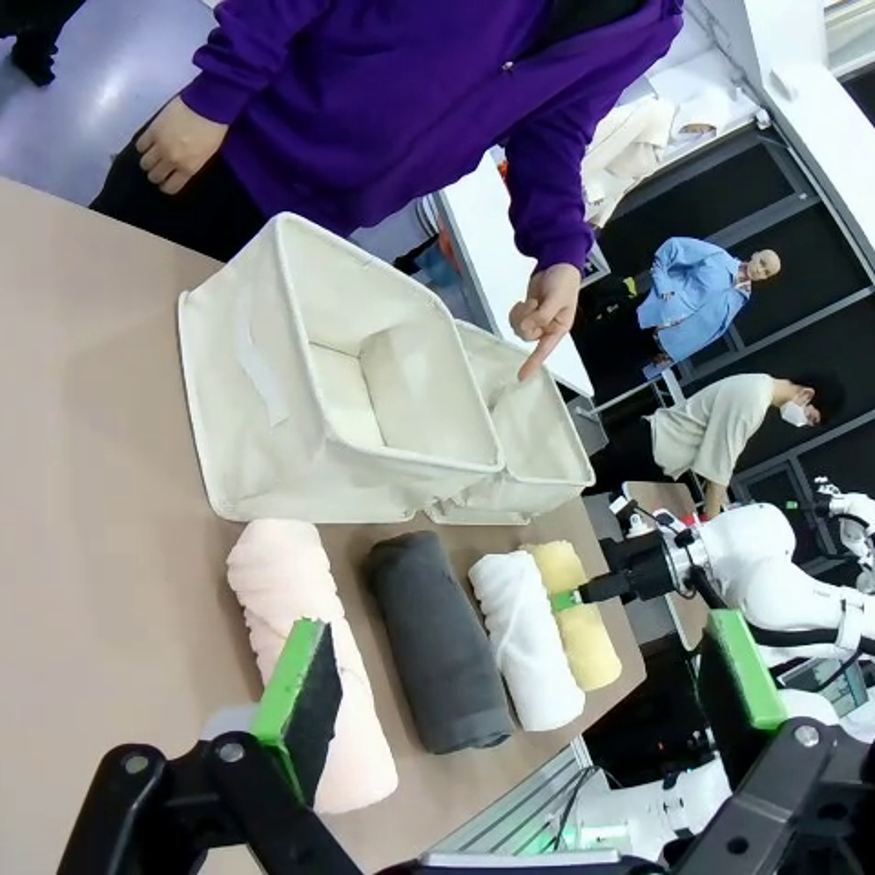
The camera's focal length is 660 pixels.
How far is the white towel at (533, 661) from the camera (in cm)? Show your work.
Physical size ≈ 20.8 cm
Endpoints: (495, 555), (557, 726)
Size in the image = √((557 - 495)² + (726 - 555)²) = 182 px
Depth = focal length × physical size / size in the image = 660 × 20.8 / 182 = 75.4 cm
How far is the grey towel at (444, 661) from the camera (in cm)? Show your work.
Physical size ≈ 19.9 cm
Endpoints: (403, 537), (473, 746)
Size in the image = √((473 - 403)² + (746 - 537)²) = 220 px
Depth = focal length × physical size / size in the image = 660 × 19.9 / 220 = 59.7 cm
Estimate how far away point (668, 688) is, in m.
2.02
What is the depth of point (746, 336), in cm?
421.9
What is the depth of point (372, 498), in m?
0.60
